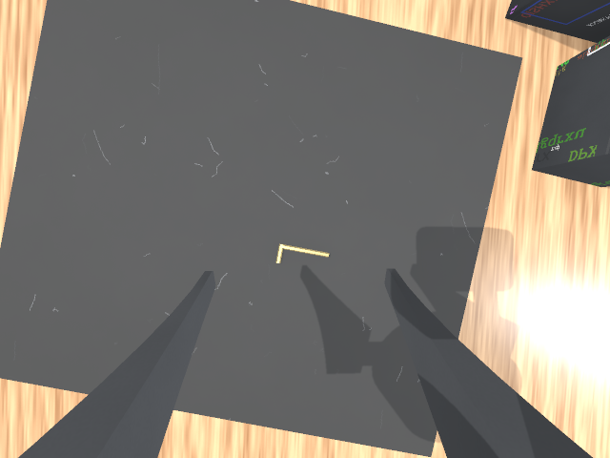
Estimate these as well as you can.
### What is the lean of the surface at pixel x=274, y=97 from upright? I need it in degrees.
90°.

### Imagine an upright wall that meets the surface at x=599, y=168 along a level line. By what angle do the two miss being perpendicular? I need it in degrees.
90°.

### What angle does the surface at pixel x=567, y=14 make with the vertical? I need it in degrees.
15°.

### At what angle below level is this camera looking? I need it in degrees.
87°.

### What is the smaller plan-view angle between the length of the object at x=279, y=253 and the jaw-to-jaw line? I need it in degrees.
11°.

